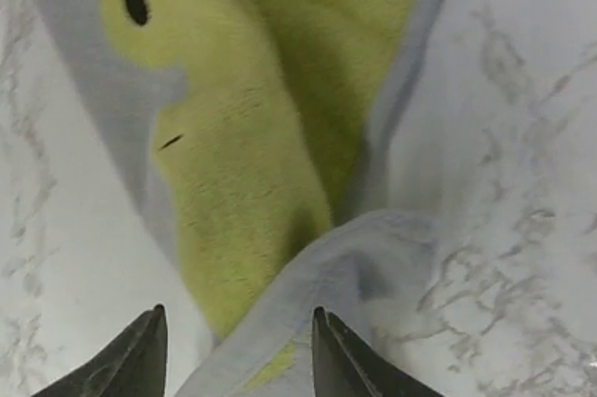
**Question:** Tell me the distance from the viewpoint to the towel located at 239,17.
**Answer:** roughly 0.191 metres

